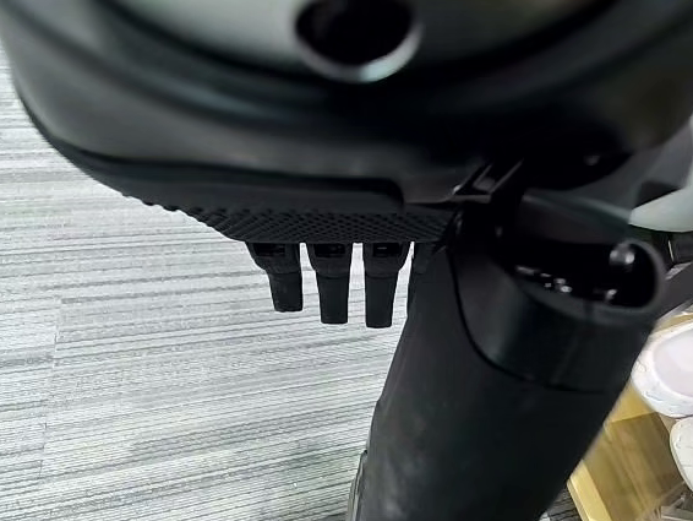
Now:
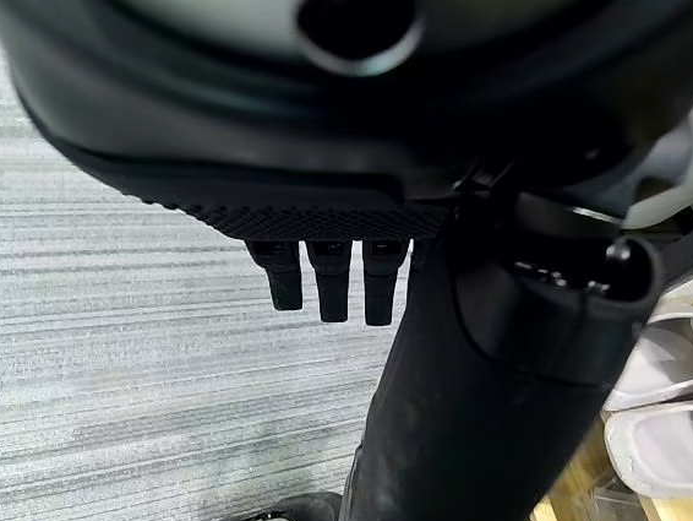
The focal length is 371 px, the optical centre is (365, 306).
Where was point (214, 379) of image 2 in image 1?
[259, 395]
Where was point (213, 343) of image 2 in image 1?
[257, 361]
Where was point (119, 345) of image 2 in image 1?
[172, 364]
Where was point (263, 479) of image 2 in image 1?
[307, 495]
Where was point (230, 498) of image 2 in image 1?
[276, 514]
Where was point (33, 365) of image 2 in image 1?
[95, 385]
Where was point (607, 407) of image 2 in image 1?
[670, 413]
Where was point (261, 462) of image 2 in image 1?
[304, 478]
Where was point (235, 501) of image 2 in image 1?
[280, 517]
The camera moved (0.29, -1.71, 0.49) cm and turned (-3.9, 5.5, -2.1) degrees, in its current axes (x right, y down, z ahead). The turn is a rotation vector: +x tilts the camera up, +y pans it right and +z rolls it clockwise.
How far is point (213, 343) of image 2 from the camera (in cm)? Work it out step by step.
In image 1: (257, 361)
Lens distortion: small
Without the rotation = (257, 361) rotated by (3.9, -5.5, 2.1) degrees = (217, 332)
Disparity in y = 332 - 343 = -11 px
Pixels from centre = 332 - 306 = 26 px
Depth = (focal length * move down - pixels from centre * move ahead) / disparity = (371 * (-1.71) - 26 * 0.49) / (-11) = (-634.41 - 12.74) / (-11) = -647.15 / (-11) = 58.8 cm
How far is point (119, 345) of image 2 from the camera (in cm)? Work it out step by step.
In image 1: (172, 364)
Lens distortion: small
Without the rotation = (172, 364) rotated by (3.9, -5.5, 2.1) degrees = (124, 333)
Disparity in y = 333 - 345 = -12 px
Pixels from centre = 333 - 306 = 27 px
Depth = (focal length * move down - pixels from centre * move ahead) / disparity = (371 * (-1.71) - 27 * 0.49) / (-12) = (-634.41 - 13.23) / (-12) = -647.64 / (-12) = 54.0 cm
